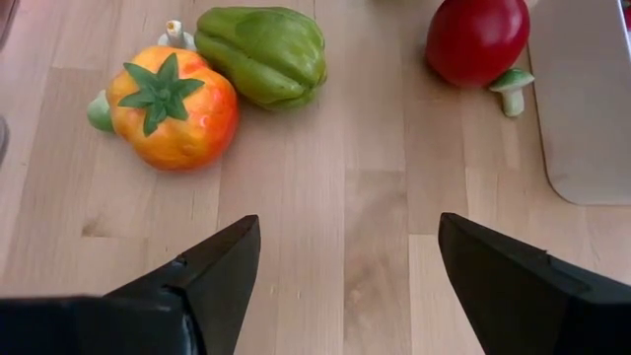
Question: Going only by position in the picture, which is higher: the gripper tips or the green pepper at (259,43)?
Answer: the green pepper at (259,43)

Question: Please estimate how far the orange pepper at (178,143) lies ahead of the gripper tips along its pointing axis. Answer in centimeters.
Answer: about 9.2 cm

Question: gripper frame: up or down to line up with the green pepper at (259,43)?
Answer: up

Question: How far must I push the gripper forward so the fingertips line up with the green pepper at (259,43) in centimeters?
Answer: about 12.8 cm

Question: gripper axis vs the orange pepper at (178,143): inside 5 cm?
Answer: no

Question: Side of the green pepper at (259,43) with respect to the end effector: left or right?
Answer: left

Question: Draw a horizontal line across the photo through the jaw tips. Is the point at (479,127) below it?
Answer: no

